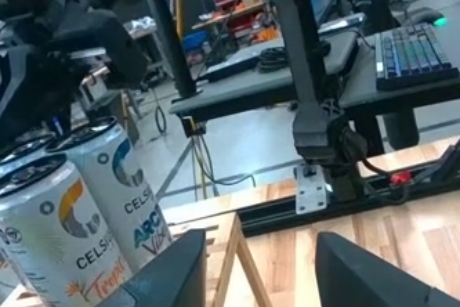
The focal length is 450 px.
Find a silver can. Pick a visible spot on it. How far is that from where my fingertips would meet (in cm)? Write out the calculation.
Where the fingertips would meet: at (262, 249), depth ≈ 11.0 cm
Silver can: at (46, 220), depth ≈ 24.9 cm
Forward = object depth − fingertip depth = 24.9 − 11.0 = 13.9 cm
Right of the fingertips ≈ -10.7 cm
Down from the fingertips ≈ 0.8 cm
Total distance = √(forward² + right² + down²) = √(13.9² + (-10.7)² + 0.8²) = 17.6 cm
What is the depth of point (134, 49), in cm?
32.8
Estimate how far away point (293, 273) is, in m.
0.626
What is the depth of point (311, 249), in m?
0.662
